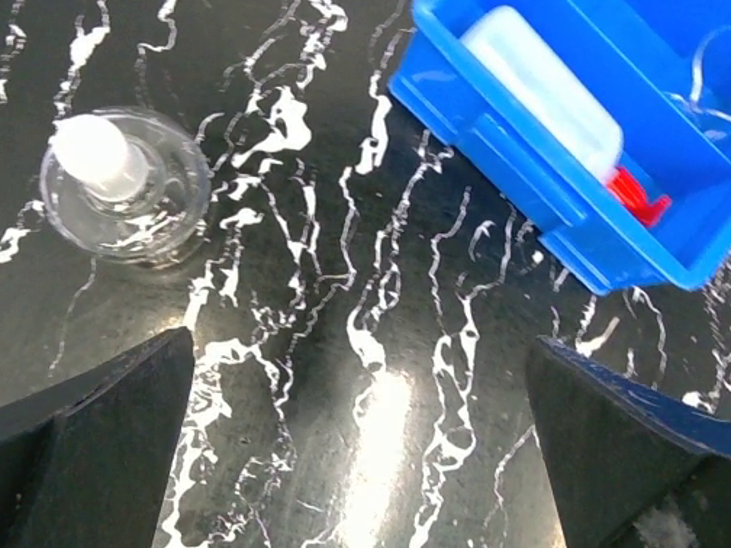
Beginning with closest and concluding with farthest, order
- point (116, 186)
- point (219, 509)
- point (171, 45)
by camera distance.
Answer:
point (116, 186), point (219, 509), point (171, 45)

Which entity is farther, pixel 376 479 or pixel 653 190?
pixel 653 190

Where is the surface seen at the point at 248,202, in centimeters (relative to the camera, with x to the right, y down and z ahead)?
(-6.8, -4.2, 33.1)

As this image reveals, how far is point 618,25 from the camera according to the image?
376mm

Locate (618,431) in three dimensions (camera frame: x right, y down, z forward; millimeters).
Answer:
(43, 27, 96)

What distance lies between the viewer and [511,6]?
1.082ft

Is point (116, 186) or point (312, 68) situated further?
point (312, 68)

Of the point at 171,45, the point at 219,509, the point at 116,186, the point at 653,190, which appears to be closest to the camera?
the point at 116,186

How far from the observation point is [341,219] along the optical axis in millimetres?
338

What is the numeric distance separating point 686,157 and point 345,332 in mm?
226

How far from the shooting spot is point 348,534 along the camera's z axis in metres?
0.317

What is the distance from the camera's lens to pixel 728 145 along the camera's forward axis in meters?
0.339

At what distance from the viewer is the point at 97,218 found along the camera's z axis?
26.4 cm

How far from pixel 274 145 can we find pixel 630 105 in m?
0.212

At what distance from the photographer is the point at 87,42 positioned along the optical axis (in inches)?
12.92

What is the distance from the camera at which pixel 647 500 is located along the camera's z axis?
0.283 feet

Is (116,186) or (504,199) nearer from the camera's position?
(116,186)

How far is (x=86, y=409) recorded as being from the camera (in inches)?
3.57

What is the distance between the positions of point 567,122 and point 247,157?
18.2 cm

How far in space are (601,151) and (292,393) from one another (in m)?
0.216

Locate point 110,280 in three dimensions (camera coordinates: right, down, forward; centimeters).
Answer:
(-14.2, 0.4, 31.4)

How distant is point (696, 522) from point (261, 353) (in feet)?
0.883
